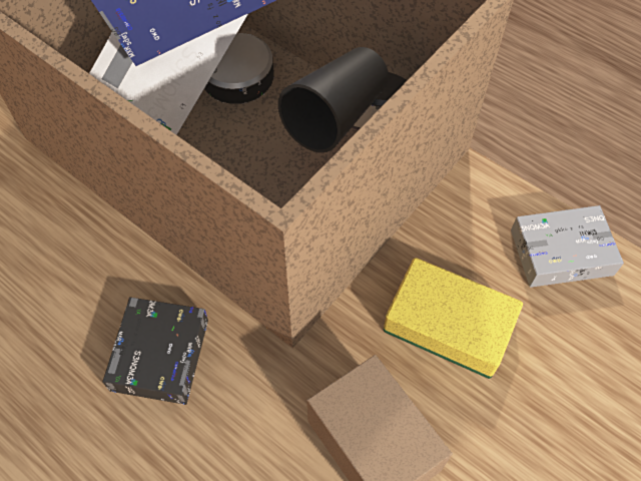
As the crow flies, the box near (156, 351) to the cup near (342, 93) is 284 mm.
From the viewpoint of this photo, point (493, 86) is 1749 mm away.
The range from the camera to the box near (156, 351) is 663 mm.
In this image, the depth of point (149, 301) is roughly 687 mm.
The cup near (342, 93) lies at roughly 608 mm from the camera.
